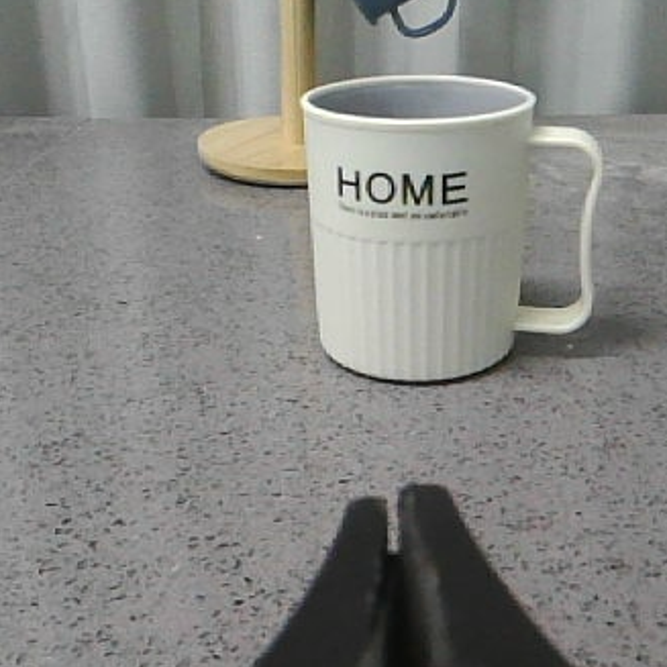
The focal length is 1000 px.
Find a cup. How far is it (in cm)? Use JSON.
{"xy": [417, 158], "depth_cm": 32.9}
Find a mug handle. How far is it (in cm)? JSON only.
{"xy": [531, 317], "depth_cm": 38.6}
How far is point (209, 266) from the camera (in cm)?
47.7
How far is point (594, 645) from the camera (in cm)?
24.2
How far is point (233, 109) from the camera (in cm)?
80.0
